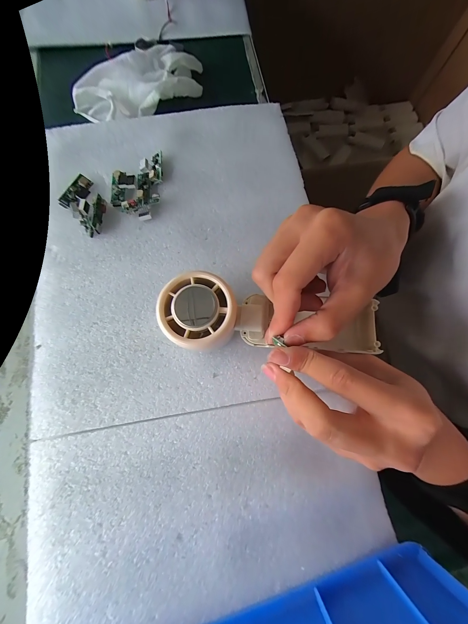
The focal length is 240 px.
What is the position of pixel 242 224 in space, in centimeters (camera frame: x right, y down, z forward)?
(0.8, -8.8, 24.1)

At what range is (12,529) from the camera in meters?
0.21

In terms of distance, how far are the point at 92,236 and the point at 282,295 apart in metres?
0.20

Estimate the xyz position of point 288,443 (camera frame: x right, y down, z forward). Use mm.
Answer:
(45, 109, 198)

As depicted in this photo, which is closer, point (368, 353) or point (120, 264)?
point (368, 353)

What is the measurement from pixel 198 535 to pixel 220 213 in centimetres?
27.7

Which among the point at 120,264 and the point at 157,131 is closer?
the point at 120,264

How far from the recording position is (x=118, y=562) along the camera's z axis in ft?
0.58

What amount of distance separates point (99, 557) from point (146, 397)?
0.12m

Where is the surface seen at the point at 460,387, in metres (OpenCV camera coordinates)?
(0.215, 0.072, 0.227)

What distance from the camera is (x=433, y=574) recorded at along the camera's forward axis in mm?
163

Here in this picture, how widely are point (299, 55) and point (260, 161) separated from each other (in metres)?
0.60

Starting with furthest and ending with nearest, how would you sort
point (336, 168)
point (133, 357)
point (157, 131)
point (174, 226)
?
1. point (336, 168)
2. point (157, 131)
3. point (174, 226)
4. point (133, 357)

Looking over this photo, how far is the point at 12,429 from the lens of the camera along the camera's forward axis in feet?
0.73

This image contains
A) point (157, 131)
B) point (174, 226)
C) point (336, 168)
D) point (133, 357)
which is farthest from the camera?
point (336, 168)

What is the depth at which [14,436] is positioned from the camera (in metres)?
0.22

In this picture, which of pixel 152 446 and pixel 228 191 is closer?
pixel 152 446

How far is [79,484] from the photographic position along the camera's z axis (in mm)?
185

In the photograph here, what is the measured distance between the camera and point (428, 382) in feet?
0.83

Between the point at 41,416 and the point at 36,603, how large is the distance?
0.12 m

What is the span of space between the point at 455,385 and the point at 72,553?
35.4cm

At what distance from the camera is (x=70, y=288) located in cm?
22.3

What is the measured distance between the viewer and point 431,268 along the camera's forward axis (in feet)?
0.79
